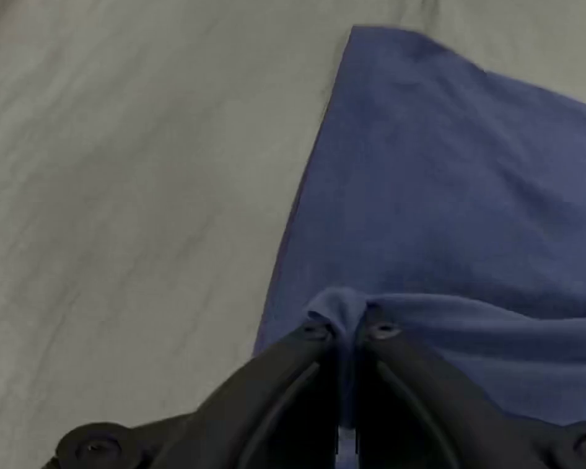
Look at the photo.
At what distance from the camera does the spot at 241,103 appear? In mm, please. Approx. 181 mm.
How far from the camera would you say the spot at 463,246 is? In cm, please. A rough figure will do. Approx. 16 cm.
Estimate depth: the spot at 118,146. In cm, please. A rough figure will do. Approx. 17 cm.
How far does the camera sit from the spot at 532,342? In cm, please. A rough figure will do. Approx. 14 cm.
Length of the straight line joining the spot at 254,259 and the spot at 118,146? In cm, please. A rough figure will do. Approx. 10 cm.
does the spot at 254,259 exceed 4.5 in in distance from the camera Yes.
